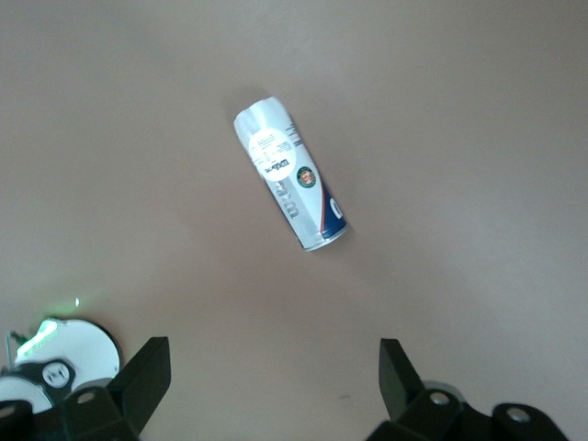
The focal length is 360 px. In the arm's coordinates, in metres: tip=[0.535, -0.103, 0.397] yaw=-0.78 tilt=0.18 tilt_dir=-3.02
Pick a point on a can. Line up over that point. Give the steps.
Can: pixel (266, 130)
Going straight down, the gripper lands at: (315, 214)
Offset right in the picture ≈ -0.063 m
Offset up in the picture ≈ 0.113 m
Picture right, in the arm's axes = (cos(yaw), sin(yaw)) = (cos(-0.78), sin(-0.78)) = (0.711, -0.703)
Picture up, in the arm's axes = (-sin(yaw), cos(yaw)) = (0.703, 0.711)
Move = offset right · picture right + offset up · picture up = -0.063 · (0.711, -0.703) + 0.113 · (0.703, 0.711) = (0.035, 0.125) m
New position = tip + move = (0.535, -0.103) + (0.035, 0.125) = (0.570, 0.022) m
Length of the move = √(0.035² + 0.125²) = 0.130 m
Lined up already (within 0.02 m)? 0.130 ≥ 0.02, so no
